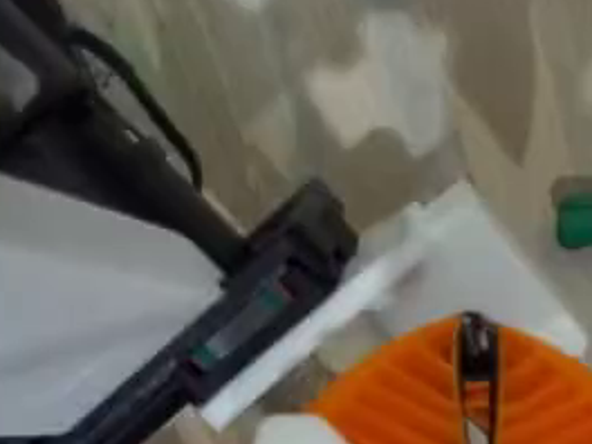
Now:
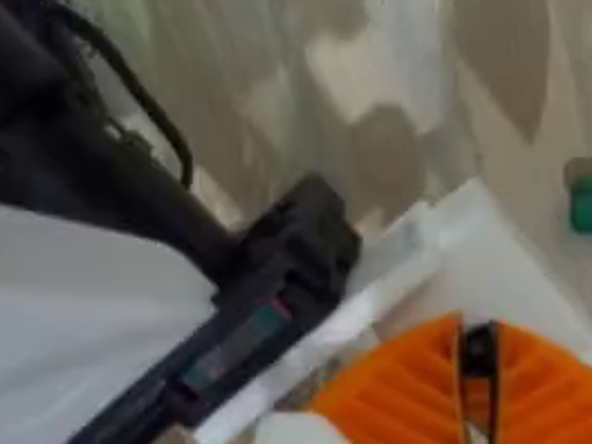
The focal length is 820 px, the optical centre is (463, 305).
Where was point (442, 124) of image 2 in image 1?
[435, 148]
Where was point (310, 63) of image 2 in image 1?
[309, 92]
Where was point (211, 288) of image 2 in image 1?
[219, 273]
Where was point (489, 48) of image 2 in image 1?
[478, 75]
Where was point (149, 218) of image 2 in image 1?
[161, 214]
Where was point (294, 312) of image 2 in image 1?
[296, 294]
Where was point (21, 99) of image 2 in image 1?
[52, 102]
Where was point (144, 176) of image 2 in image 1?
[159, 175]
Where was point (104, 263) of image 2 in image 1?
[126, 242]
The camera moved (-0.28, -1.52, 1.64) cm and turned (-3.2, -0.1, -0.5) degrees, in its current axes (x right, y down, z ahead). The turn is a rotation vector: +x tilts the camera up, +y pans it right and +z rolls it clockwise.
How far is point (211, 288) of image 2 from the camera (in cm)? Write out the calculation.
Match in image 1: (219, 273)
Lens distortion: small
With the camera's turn undone = (219, 273) rotated by (3.2, 0.1, 0.5) degrees = (220, 225)
Disparity in y = 225 - 288 = -63 px
Pixels from centre = 225 - 305 = -80 px
Depth = (focal length × move down - pixels from centre × move ahead) / disparity = (820 × (-1.52) - (-80) × 1.64) / (-63) = (-1246.4 - (-131.2)) / (-63) = -1115.2 / (-63) = 17.7 cm
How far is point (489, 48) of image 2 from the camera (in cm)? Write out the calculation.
Match in image 1: (478, 75)
Lens distortion: small
With the camera's turn undone = (478, 75) rotated by (3.2, 0.1, 0.5) degrees = (482, 25)
Disparity in y = 25 - 48 = -23 px
Pixels from centre = 25 - 305 = -280 px
Depth = (focal length × move down - pixels from centre × move ahead) / disparity = (820 × (-1.52) - (-280) × 1.64) / (-23) = (-1246.4 - (-459.2)) / (-23) = -787.2 / (-23) = 34.2 cm
